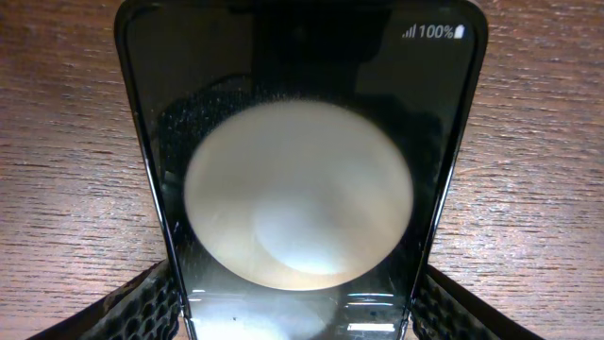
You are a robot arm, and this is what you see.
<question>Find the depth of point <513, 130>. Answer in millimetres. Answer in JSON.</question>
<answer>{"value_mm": 76}</answer>
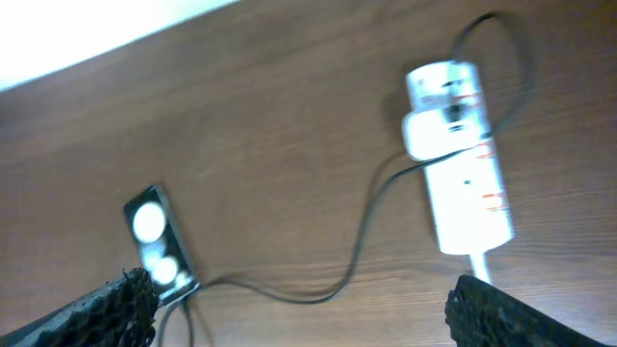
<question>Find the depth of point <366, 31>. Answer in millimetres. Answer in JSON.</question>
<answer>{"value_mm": 404}</answer>
